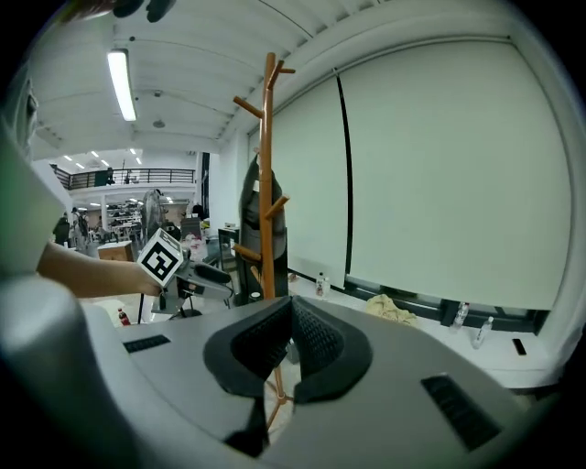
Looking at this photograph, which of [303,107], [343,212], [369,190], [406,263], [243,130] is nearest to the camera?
[406,263]

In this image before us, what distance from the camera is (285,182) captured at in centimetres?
151.3

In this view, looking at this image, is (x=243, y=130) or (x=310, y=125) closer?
(x=310, y=125)

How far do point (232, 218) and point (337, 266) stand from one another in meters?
1.997

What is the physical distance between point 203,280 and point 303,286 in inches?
50.14

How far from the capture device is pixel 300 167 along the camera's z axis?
52.34 inches

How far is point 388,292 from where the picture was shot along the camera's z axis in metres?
0.981

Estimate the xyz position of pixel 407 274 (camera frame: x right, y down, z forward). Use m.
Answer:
(0.766, 0.286, 0.759)

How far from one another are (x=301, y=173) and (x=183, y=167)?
264.99 inches

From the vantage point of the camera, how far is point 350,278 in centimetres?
111.6

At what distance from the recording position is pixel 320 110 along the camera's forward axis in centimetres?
106.1

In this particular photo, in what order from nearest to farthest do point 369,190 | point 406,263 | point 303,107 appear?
point 406,263 < point 369,190 < point 303,107

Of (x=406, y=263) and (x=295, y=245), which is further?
(x=295, y=245)

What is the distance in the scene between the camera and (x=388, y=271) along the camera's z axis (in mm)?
861

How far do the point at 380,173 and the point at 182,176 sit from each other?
24.290 feet

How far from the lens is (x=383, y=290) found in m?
1.007

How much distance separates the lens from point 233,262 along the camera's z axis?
833mm

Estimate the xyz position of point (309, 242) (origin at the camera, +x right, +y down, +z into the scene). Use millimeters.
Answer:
(145, 101, 1353)

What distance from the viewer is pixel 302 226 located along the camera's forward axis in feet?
4.567

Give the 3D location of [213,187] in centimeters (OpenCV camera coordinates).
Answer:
(-207.2, -115.3, 318.2)

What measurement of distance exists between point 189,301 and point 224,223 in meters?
1.685

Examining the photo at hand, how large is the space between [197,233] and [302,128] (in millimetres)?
2938

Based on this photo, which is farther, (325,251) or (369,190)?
(325,251)
